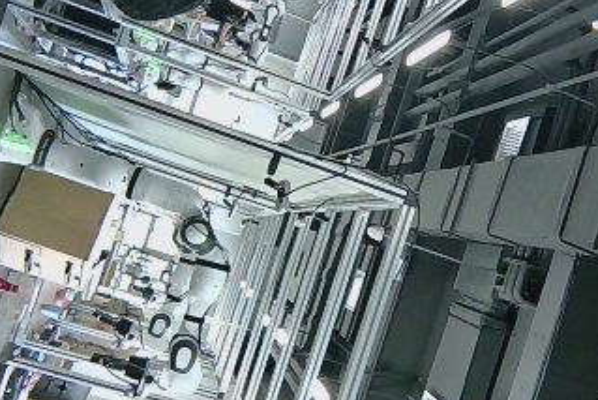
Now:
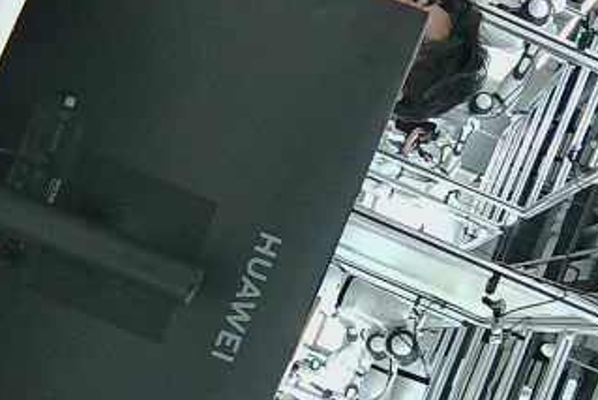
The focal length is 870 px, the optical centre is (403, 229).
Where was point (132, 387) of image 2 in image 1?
out of view
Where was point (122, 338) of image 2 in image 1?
out of view
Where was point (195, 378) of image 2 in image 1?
out of view
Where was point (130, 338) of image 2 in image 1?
out of view
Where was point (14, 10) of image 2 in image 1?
out of view
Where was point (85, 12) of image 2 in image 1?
out of view
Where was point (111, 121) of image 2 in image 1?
out of view
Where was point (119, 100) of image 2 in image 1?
out of view
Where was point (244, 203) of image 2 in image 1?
out of view
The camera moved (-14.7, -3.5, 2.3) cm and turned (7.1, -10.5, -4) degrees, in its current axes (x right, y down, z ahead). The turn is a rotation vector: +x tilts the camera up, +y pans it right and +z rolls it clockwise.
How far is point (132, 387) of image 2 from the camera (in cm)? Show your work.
Match in image 1: out of view, so can't triangulate
Depth ~ 68.9 cm
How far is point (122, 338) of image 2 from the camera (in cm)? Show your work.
Match in image 1: out of view, so can't triangulate
Depth ~ 69.0 cm
